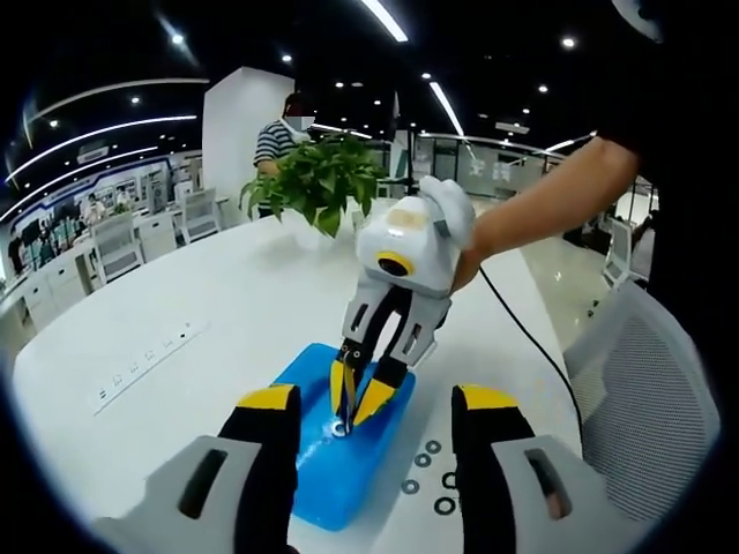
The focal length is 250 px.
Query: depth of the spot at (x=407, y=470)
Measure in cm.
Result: Its depth is about 17.2 cm.
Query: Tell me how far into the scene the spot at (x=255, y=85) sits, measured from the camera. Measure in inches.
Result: Its depth is about 85.7 in.
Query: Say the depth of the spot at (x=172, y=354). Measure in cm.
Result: Looks like 27.1 cm.
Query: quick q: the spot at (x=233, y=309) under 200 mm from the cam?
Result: no
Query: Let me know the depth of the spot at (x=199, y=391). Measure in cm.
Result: 22.7 cm or so.
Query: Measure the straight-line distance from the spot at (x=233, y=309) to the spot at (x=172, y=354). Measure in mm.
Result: It comes to 152 mm.
